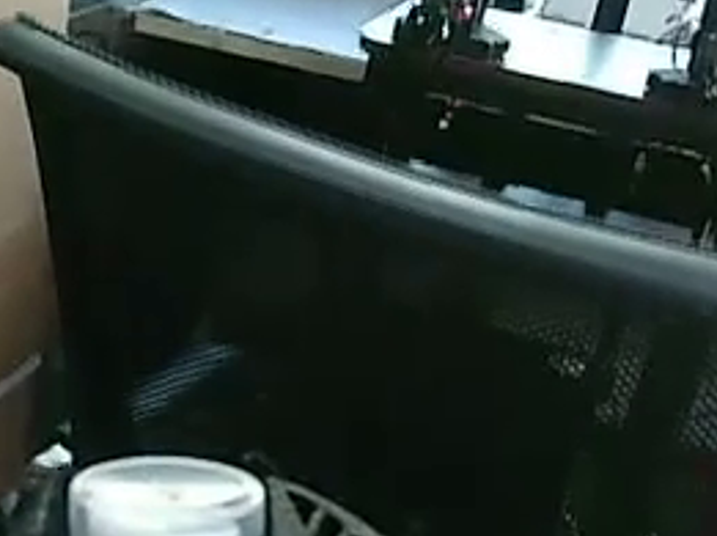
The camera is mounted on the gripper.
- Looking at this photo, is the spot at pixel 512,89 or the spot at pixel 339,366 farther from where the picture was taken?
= spot at pixel 512,89
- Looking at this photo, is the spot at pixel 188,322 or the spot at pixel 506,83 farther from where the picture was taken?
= spot at pixel 506,83
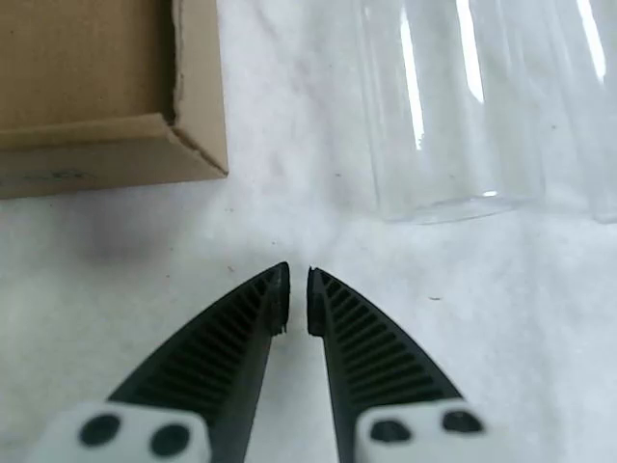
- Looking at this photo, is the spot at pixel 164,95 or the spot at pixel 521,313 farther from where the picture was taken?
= spot at pixel 521,313
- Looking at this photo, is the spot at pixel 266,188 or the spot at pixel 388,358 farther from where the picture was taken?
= spot at pixel 266,188
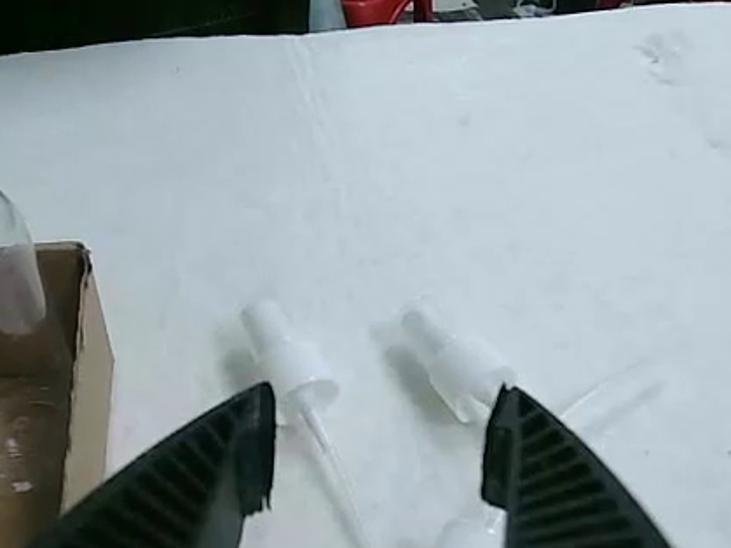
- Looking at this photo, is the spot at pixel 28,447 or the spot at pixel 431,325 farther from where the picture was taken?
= spot at pixel 431,325
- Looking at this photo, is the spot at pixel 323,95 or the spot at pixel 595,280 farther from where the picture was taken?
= spot at pixel 323,95
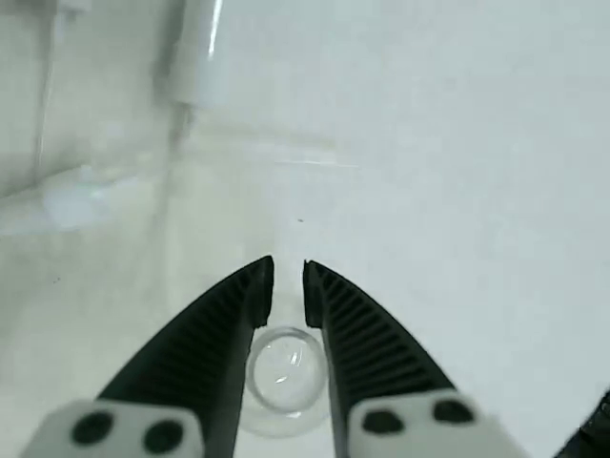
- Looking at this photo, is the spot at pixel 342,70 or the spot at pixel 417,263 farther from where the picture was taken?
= spot at pixel 417,263
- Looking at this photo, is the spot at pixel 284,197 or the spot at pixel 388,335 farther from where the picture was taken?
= spot at pixel 284,197
